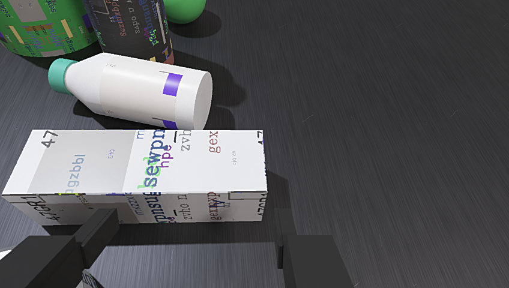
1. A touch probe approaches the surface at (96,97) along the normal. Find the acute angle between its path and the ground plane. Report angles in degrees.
22°
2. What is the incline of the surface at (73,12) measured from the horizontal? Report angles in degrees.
89°
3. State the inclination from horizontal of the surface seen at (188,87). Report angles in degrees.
21°
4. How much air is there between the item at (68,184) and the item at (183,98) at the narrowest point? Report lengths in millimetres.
20 millimeters
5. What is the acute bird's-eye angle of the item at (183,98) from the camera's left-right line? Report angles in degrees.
11°
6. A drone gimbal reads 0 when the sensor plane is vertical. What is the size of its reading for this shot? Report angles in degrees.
54°
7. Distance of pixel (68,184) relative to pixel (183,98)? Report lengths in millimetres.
96 millimeters
